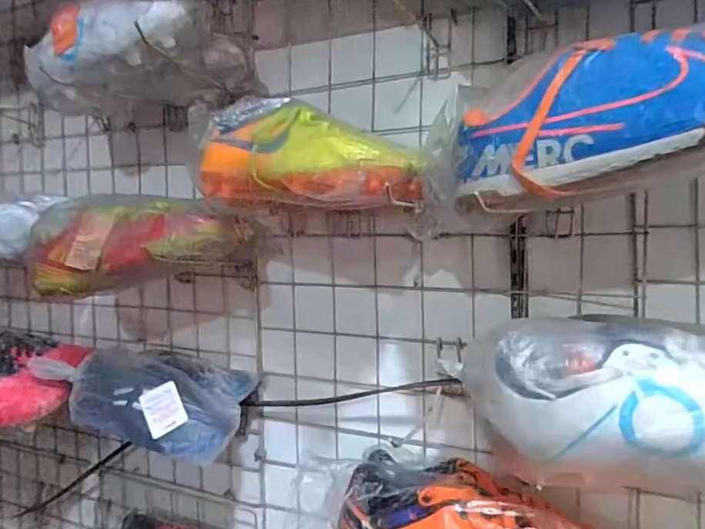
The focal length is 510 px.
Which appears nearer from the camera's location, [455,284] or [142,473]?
[455,284]

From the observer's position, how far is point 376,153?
1.331 ft

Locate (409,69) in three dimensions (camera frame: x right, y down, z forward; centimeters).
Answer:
(6.3, -21.5, 56.7)

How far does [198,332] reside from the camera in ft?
2.342

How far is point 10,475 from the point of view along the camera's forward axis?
905 mm

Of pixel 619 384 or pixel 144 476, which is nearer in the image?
pixel 619 384

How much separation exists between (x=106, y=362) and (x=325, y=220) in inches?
12.08

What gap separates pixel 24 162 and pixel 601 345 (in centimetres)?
87.3

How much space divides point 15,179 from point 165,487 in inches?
21.63

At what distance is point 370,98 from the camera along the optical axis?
23.19 inches

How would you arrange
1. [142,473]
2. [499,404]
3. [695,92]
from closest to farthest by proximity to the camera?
[695,92], [499,404], [142,473]

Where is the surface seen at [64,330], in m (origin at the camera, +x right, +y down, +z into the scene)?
(-0.461, 0.105, 0.823)

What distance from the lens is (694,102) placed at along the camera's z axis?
28.5cm

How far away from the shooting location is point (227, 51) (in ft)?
1.854

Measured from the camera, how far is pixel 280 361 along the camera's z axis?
66.9cm

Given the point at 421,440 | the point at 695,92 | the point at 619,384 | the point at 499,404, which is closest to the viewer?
the point at 695,92

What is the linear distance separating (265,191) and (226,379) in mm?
268

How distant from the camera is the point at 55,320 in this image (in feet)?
2.708

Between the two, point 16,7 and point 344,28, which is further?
point 16,7

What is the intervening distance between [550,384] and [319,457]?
388 mm

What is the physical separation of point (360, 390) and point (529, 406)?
30.0cm

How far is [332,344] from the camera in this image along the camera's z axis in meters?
0.636

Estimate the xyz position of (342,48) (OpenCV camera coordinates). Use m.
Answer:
(-0.011, -0.254, 0.603)
